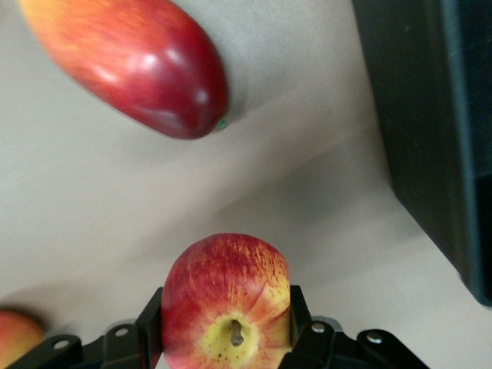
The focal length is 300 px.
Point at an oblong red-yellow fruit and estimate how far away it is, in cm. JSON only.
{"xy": [21, 334], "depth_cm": 24.3}
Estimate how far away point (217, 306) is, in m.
0.126
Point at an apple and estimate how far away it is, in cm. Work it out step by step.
Position in the image: (226, 303)
Endpoints: (161, 301), (289, 301)
Size in the image = 289 - 161 = 128 px
Actual size ≈ 5.8 cm
Distance from the camera = focal length * actual size / size in the image = 300 * 5.8 / 128 = 13.6 cm
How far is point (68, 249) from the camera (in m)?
0.239
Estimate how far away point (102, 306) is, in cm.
26.3
